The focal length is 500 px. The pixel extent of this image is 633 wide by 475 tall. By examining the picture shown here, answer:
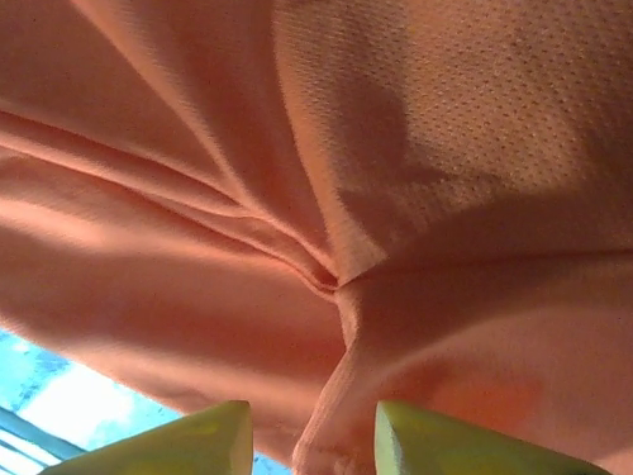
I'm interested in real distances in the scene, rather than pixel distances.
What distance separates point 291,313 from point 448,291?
0.06m

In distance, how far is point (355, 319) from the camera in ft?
0.40

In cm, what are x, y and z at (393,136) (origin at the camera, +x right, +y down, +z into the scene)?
(1.8, -2.3, 11.5)

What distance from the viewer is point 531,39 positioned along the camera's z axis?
0.317 ft

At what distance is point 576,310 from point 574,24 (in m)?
0.06

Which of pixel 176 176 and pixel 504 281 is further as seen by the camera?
pixel 176 176

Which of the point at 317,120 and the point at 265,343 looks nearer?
the point at 317,120

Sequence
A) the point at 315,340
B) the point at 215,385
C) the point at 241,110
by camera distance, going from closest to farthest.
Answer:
the point at 241,110
the point at 315,340
the point at 215,385

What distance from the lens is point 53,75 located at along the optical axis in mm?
149

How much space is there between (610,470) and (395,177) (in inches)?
3.88

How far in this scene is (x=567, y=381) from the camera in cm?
12.5

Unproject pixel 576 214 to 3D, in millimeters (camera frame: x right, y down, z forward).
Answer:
(55, -5, 106)

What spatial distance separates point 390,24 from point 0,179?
14.2cm

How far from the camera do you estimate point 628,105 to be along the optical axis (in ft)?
0.32

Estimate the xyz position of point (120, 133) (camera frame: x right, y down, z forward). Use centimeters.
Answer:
(-5.8, -3.1, 14.6)

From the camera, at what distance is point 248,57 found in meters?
0.12

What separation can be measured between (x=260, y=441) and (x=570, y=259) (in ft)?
0.42

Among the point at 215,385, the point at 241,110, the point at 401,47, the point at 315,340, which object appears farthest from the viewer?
the point at 215,385

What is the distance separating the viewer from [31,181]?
0.544ft

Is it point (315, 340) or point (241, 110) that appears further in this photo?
point (315, 340)

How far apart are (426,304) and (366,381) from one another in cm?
2.3

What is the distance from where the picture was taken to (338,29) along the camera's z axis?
111 mm

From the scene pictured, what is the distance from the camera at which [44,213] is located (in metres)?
0.17
